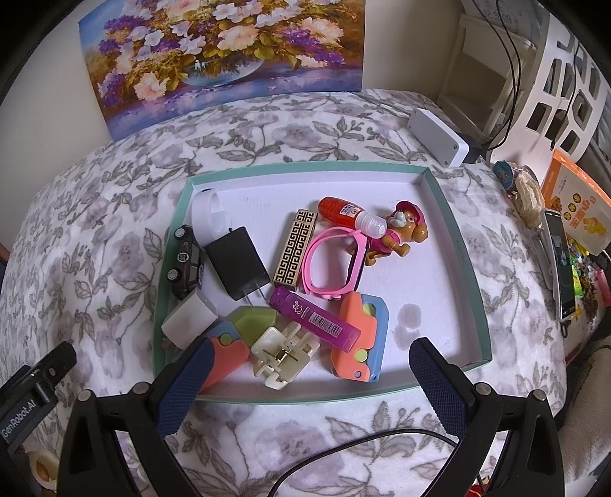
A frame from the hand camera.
[request] Suppose the image is rotated so its left edge becomes the top edge. Would the cream hair clip be above or below the white adapter?
[reply] Below
[request] In photo terms, if a rope tied to the black toy car is pulled leftwards, does the black toy car move toward the centre or away from the centre?
[reply] Away from the centre
[request] To have a horizontal scan of the image reach the black toy car before the red bottle at column 349, row 214, should it begin at the left or right edge?
[reply] Left
[request] If this picture were projected onto a screen, which side would the white adapter be on for the audience in front: right or left?
[reply] Left
[request] To move the white box at column 437, row 136 to the centre of the picture, should it be slid right or left?
[reply] Left
